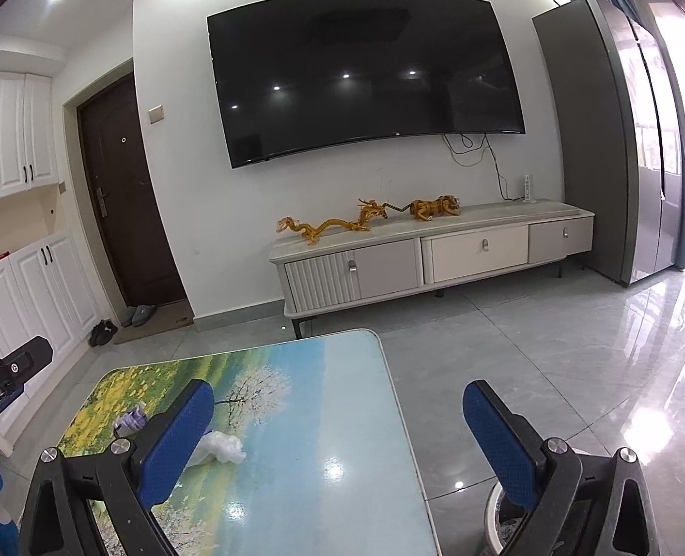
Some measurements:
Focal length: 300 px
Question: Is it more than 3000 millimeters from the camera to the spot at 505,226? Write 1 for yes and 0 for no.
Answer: 0

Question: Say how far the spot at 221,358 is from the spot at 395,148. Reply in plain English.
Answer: Approximately 1286 millimeters.

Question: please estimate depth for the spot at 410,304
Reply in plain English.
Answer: Close to 1472 millimeters.

